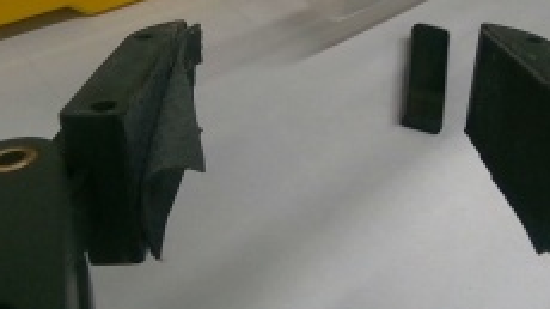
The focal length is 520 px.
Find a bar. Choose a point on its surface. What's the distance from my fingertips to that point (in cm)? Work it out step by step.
Where the fingertips would meet: at (329, 73), depth ~ 10.8 cm
Bar: at (424, 77), depth ~ 21.9 cm
Ahead = object depth - fingertip depth = 21.9 - 10.8 = 11.1 cm
Right of the fingertips ~ 4.5 cm
Down from the fingertips ~ -0.3 cm
Total distance = sqrt(ahead**2 + right**2 + down**2) = sqrt(11.1**2 + 4.5**2 + (-0.3)**2) = 12.0 cm
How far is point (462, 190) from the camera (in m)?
0.188
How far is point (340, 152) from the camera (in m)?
0.193
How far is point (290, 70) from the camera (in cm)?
22.3
